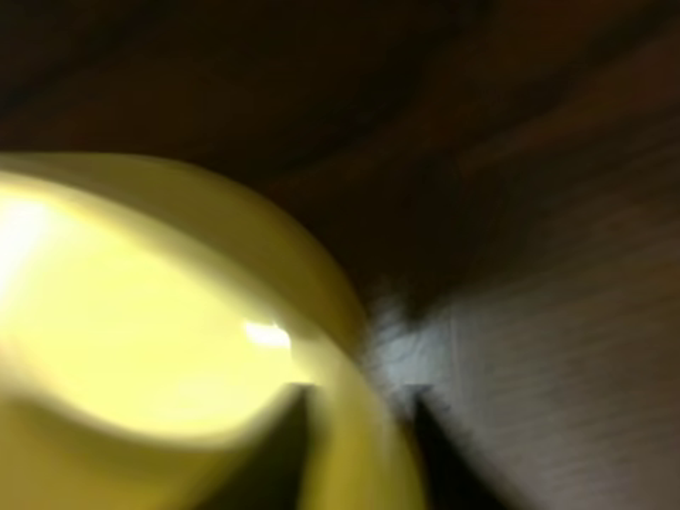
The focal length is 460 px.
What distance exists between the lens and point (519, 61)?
8.1 cm

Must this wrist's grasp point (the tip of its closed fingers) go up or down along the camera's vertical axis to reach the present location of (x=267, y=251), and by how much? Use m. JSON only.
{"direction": "up", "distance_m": 0.035}

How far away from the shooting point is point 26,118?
9.3cm

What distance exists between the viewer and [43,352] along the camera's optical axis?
0.120m

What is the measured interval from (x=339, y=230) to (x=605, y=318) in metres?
0.063

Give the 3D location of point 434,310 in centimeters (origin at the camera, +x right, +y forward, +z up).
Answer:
(2.1, 10.4, -1.3)

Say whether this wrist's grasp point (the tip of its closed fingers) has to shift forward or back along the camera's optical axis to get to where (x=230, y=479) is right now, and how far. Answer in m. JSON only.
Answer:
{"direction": "back", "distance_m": 0.033}

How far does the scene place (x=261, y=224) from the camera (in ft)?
0.322

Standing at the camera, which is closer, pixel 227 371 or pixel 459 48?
pixel 459 48

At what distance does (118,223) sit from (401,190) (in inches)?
2.39

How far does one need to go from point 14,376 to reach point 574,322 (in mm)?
143

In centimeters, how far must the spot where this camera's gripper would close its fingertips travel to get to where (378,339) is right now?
2.1

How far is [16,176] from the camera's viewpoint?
9.8 centimetres

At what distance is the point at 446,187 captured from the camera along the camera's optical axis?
0.092m

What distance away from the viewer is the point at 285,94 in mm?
87

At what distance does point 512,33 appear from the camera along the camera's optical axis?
0.079 meters

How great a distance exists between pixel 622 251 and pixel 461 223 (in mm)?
35

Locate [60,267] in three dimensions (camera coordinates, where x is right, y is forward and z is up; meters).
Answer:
(-0.064, 0.107, -0.003)

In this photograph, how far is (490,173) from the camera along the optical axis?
0.090m

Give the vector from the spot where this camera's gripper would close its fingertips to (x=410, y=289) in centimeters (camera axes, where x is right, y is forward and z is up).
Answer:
(1.3, 0.7, 2.7)

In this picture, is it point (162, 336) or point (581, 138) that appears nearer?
point (581, 138)

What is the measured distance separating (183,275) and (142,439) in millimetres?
58

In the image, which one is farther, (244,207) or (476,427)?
(476,427)

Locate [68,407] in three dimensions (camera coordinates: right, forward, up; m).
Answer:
(-0.075, 0.129, -0.042)
